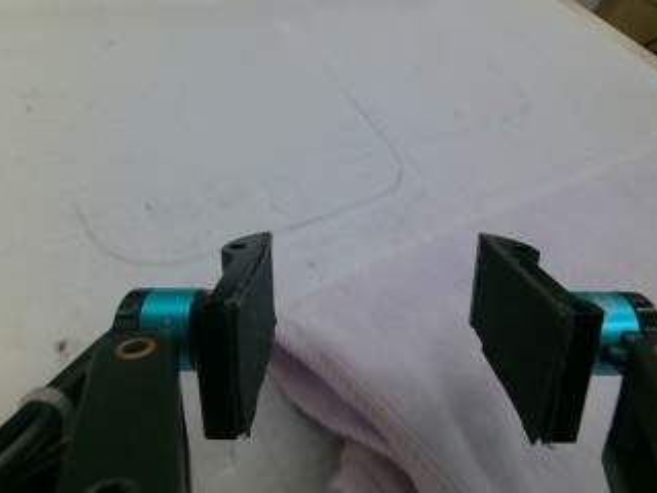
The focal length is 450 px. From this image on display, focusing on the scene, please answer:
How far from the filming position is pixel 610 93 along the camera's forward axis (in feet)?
1.102

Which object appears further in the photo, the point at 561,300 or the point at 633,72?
the point at 633,72

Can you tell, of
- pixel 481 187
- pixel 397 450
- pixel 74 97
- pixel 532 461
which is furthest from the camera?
pixel 481 187

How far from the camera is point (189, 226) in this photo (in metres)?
0.167

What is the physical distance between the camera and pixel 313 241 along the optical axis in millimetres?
177

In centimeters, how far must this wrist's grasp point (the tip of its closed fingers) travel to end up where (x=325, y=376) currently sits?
3.3

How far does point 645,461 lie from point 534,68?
329 mm

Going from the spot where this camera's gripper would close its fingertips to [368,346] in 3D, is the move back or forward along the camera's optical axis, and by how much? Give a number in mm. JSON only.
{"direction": "forward", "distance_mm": 31}

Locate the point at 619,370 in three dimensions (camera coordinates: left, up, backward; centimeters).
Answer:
(-4.9, -2.1, -7.5)

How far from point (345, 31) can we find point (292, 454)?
0.259 m

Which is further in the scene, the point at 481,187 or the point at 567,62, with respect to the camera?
the point at 567,62

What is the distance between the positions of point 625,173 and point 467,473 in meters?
0.235

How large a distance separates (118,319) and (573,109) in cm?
32.5

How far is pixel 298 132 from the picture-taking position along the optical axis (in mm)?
216

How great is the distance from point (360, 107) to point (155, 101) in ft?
0.341

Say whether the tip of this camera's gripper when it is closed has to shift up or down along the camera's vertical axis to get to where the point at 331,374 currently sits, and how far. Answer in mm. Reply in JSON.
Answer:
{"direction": "down", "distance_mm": 28}

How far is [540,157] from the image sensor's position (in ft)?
0.841

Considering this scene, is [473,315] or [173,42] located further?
[173,42]

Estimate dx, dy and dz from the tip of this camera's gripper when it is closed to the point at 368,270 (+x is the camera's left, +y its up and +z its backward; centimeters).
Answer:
(-0.5, -0.2, -6.1)

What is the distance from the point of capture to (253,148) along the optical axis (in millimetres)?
201

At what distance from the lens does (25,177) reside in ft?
0.534

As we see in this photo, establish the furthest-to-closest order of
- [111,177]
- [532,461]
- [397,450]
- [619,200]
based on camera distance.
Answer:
[619,200] > [111,177] > [532,461] > [397,450]

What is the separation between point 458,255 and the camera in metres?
0.192

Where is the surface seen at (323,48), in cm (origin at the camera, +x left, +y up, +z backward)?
(0.3, 12.1, -27.1)

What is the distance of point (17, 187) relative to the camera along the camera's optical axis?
6.26 inches

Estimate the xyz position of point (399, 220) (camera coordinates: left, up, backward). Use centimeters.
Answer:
(-3.1, 1.1, -19.6)

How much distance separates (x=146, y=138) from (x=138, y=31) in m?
0.085
